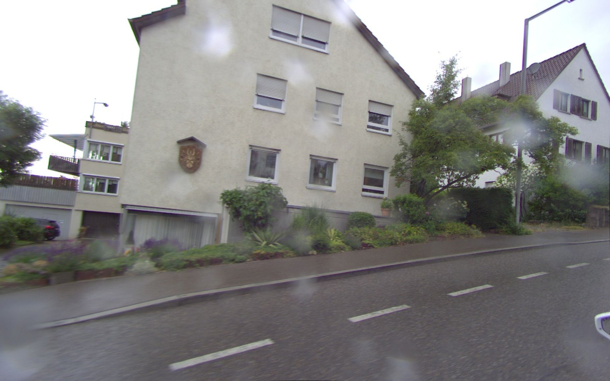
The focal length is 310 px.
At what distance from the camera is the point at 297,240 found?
7031mm

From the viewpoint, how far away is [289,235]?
713 cm

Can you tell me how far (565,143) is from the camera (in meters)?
20.0

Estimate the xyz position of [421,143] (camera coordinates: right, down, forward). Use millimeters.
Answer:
(3836, -1612, 10508)

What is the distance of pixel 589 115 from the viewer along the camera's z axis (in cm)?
2079

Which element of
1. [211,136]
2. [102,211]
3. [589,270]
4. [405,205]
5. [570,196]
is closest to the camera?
[589,270]

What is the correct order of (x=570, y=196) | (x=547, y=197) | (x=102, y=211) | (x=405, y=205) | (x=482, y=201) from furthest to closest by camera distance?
1. (x=102, y=211)
2. (x=547, y=197)
3. (x=570, y=196)
4. (x=482, y=201)
5. (x=405, y=205)

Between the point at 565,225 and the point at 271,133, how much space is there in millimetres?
13394

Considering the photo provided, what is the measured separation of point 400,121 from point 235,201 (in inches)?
339

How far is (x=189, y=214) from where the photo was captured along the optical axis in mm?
10966

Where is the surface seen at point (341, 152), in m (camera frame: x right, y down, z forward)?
(1.37, -1.59, 12.70)

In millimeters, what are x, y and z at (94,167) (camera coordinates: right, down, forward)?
(-17207, -1990, 25300)

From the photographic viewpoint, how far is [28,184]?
940 inches

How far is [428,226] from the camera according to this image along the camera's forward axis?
31.1 ft

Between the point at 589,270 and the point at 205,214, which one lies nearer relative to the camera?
the point at 589,270

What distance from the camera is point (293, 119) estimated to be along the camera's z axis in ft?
39.7

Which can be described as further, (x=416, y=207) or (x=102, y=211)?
(x=102, y=211)

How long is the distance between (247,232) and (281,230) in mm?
965

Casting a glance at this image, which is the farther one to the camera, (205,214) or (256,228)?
(205,214)

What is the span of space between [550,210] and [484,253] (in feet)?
39.0

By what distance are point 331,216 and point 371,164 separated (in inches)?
185

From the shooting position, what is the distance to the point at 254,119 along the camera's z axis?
1160 centimetres

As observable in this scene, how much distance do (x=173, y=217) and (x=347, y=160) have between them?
22.6 ft
